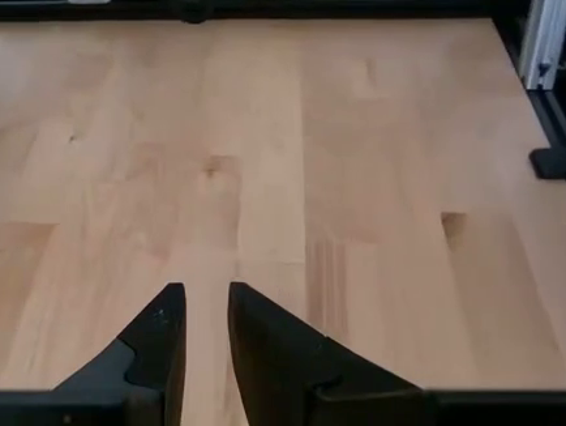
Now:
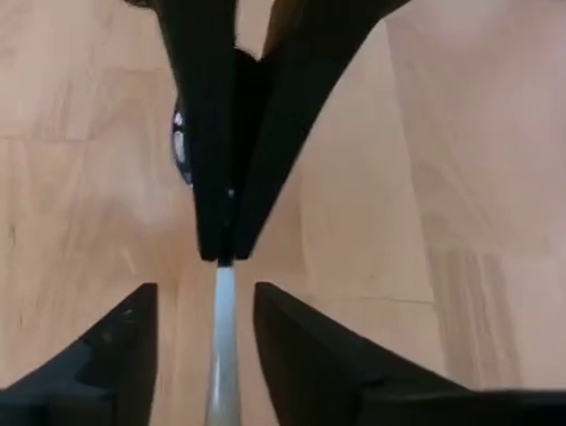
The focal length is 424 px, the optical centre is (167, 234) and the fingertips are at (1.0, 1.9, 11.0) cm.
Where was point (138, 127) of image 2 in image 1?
[153, 172]
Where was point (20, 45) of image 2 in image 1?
[88, 129]
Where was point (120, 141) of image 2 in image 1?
[142, 180]
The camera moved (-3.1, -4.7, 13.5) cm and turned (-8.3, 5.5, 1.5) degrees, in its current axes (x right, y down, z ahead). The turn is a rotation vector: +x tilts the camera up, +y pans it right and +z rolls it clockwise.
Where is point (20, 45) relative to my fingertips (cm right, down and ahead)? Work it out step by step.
Match in image 1: (88, 129)
Lens distortion: small, but the point shifts too little to triangulate reliably
Depth by eye ≈ 21.2 cm
Right of the camera ≈ -7.5 cm
Down from the camera ≈ -9.5 cm
From the fingertips = (right, down, depth) - fingertips = (-7.5, -9.5, 21.2) - (1.0, 1.9, 11.0) = (-8.5, -11.4, 10.2) cm
Would the fingertips close on that exact spot? no
